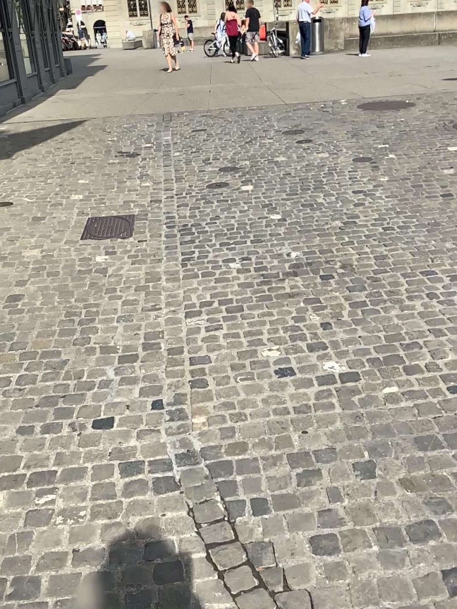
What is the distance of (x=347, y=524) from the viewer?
218 centimetres

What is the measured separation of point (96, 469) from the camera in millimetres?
2523

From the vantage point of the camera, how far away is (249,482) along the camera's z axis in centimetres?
241

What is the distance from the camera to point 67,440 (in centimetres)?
270

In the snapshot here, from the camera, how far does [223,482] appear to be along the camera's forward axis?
95.5 inches

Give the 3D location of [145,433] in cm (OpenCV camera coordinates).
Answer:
(-33, 51, 272)

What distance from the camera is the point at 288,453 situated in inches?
100.0

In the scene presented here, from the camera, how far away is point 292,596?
6.33 ft

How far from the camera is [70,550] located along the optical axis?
7.00ft

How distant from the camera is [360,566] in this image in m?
2.01
